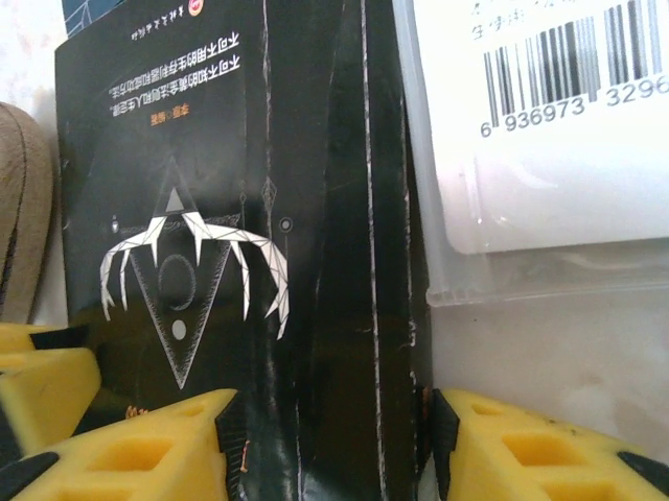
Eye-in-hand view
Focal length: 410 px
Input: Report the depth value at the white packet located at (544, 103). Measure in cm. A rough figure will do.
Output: 7 centimeters
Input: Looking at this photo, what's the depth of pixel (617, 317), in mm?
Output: 76 millimeters
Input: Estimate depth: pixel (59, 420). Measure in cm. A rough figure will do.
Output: 12 centimeters
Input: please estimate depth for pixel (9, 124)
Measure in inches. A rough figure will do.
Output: 6 inches
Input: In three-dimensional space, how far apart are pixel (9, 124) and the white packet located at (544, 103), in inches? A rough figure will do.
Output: 8 inches
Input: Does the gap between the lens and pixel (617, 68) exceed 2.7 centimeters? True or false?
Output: true
